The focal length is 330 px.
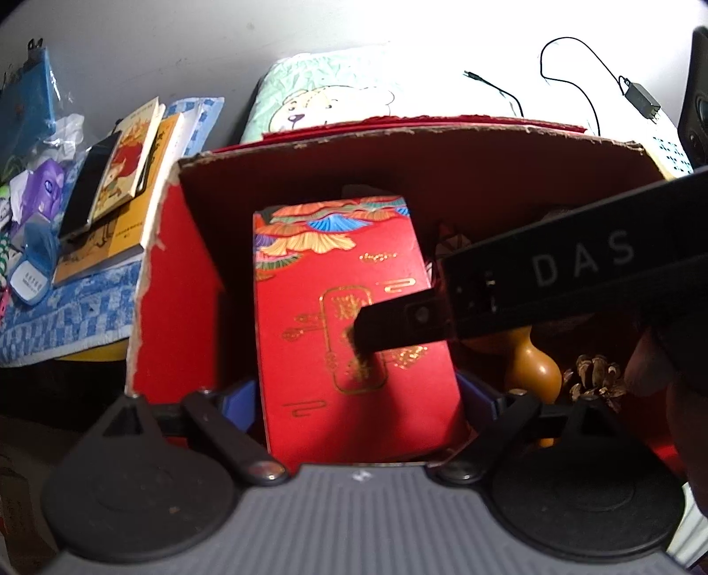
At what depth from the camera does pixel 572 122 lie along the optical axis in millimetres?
329

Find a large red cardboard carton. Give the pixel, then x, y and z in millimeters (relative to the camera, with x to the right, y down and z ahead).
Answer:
(177, 288), at (-92, -5, 143)

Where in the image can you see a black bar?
[531, 274]

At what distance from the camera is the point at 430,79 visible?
1.216 feet

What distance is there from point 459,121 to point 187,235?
0.153 metres

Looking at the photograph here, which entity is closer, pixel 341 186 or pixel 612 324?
pixel 341 186

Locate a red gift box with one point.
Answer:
(354, 319)

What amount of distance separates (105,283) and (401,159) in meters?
0.320

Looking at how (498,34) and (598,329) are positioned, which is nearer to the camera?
(598,329)

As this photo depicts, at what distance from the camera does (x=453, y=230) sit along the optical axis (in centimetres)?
21.7

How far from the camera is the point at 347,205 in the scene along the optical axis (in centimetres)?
15.6

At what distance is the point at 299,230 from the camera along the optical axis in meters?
0.150

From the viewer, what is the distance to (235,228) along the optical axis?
19.2cm

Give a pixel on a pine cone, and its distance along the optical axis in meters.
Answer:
(595, 381), 0.173 meters

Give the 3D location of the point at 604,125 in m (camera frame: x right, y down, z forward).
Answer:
(0.340, -0.244, 0.328)

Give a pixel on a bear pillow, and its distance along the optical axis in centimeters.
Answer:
[332, 97], 35.7 centimeters

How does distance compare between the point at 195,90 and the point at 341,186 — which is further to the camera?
the point at 195,90

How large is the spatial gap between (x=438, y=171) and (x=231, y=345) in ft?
0.544

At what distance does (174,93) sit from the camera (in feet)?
1.434

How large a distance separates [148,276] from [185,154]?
321mm

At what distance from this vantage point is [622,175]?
165mm

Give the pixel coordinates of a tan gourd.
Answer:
[531,367]

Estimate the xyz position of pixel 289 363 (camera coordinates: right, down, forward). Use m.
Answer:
(-0.031, 0.027, 0.130)
